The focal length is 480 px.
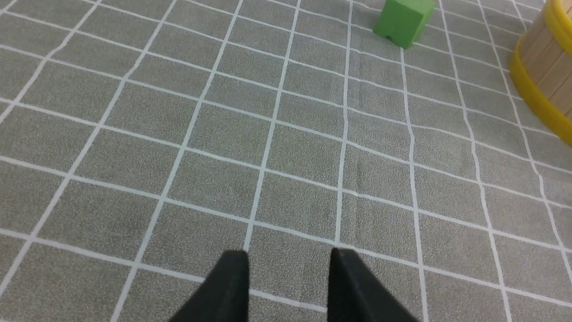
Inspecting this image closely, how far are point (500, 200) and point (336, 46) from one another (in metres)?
0.170

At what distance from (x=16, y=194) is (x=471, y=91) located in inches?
13.33

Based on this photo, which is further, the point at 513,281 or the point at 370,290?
the point at 513,281

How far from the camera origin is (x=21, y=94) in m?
0.267

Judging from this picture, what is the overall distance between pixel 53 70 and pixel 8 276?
137mm

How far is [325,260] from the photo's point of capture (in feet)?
0.815

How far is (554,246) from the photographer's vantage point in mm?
303

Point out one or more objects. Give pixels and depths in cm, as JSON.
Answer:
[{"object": "steamer wall", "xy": [563, 81], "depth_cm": 38.7}, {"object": "cube", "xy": [404, 17], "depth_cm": 40.8}]

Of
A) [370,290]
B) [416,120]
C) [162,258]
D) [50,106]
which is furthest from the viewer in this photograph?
[416,120]

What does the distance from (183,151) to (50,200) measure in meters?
0.073

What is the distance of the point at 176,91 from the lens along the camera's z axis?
0.304 m

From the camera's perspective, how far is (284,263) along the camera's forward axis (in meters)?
0.241

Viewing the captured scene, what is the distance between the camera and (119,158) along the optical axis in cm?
25.6

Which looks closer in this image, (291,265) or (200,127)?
(291,265)

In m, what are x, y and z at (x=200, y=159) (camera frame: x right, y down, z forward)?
(-0.048, -0.001, 0.271)

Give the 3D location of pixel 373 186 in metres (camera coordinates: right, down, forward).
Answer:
(0.053, 0.015, 0.295)

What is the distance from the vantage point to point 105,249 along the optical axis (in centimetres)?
21.9

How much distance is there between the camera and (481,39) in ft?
1.554
